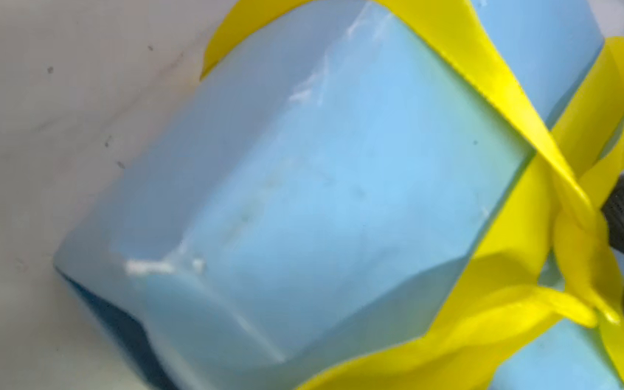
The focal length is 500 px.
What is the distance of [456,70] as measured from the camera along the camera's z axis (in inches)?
3.71

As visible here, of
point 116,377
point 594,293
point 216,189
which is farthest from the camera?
point 116,377

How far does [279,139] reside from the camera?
7.3 cm

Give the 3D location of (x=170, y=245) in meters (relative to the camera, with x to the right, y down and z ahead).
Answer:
(-0.018, 0.006, 0.063)

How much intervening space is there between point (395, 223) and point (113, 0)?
103 millimetres

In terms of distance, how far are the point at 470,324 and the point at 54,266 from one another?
9.6cm

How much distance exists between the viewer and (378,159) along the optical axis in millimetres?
82

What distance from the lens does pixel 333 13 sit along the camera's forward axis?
0.290 ft

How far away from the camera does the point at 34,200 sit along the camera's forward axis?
120mm

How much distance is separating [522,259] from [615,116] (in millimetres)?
60

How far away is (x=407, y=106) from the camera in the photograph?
0.088m

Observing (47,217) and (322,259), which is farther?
(47,217)

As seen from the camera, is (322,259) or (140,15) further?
(140,15)

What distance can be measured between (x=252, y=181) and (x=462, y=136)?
45 millimetres

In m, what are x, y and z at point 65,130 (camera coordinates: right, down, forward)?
(-0.063, -0.015, 0.126)

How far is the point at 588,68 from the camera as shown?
5.13 inches

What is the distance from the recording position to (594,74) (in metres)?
0.131

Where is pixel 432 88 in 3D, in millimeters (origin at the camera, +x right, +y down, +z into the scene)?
(22, -18, 92)

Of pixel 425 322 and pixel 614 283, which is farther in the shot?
pixel 614 283

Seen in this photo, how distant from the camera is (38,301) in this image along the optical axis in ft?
0.391

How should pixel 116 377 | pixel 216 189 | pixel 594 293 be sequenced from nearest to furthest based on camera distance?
pixel 216 189, pixel 594 293, pixel 116 377

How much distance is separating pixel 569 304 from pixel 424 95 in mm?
51

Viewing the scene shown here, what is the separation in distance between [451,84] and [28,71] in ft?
0.331
